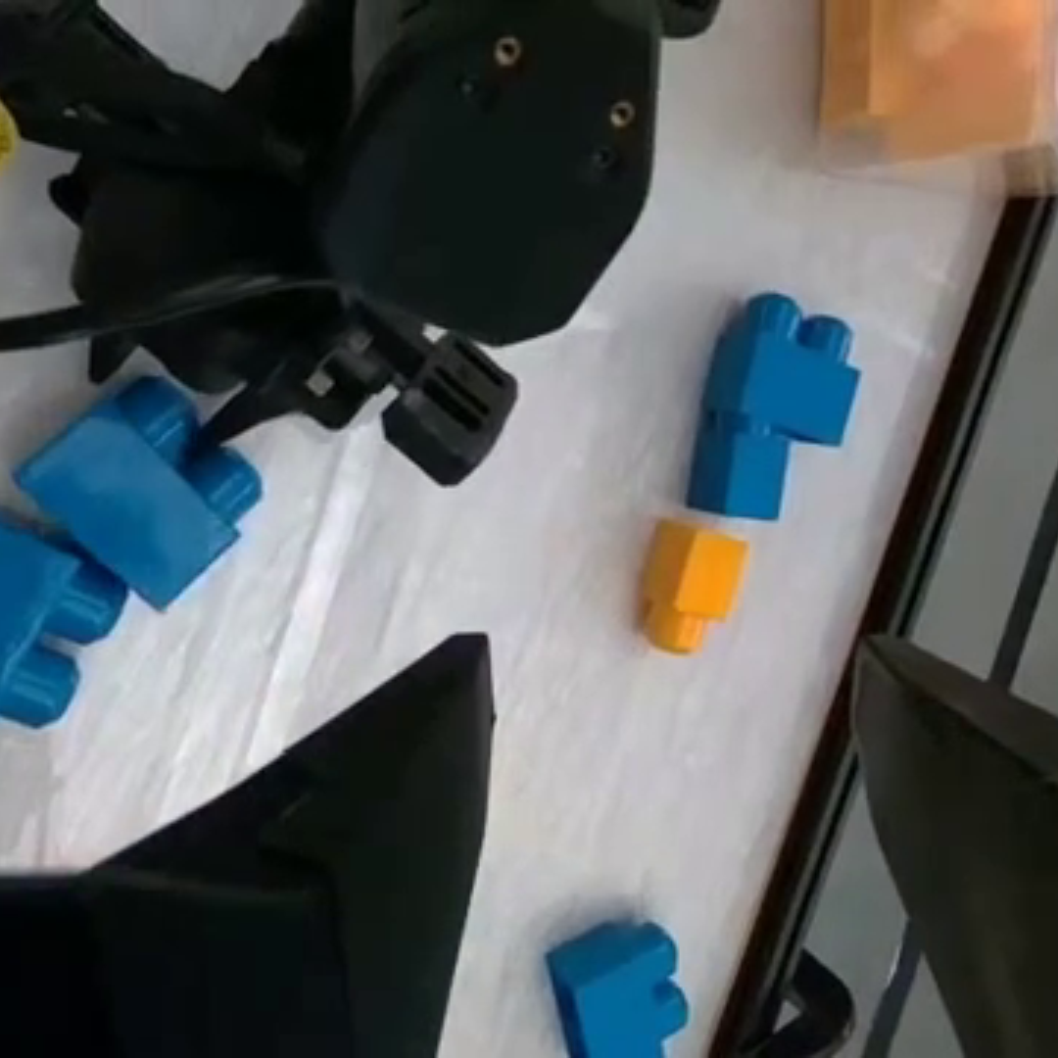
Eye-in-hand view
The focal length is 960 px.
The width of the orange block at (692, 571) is 0.042 metres.
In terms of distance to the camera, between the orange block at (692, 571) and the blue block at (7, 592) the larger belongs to the orange block.
